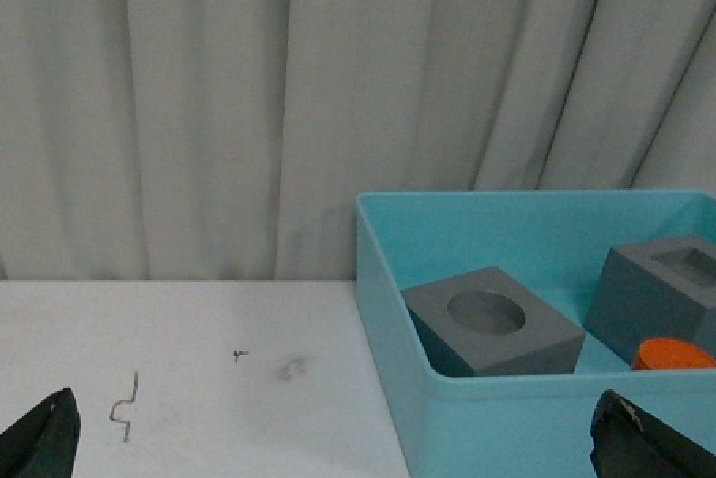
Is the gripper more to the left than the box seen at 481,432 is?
yes

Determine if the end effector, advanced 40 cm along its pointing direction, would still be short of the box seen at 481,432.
no

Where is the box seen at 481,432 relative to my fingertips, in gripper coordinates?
right: 11.6 cm, down: 19.7 cm, forward: 18.9 cm

